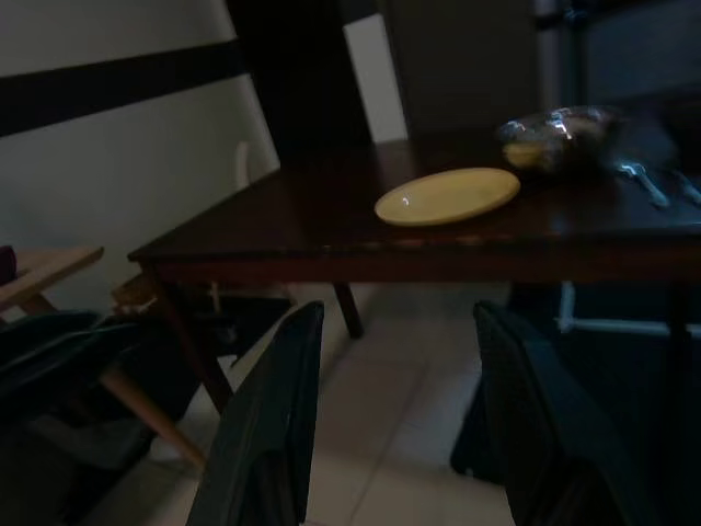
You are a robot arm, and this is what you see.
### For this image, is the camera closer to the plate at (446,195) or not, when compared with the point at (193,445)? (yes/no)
yes

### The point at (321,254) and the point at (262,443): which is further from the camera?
the point at (321,254)

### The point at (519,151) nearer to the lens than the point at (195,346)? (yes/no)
yes

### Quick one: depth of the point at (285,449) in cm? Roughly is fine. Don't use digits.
six centimetres

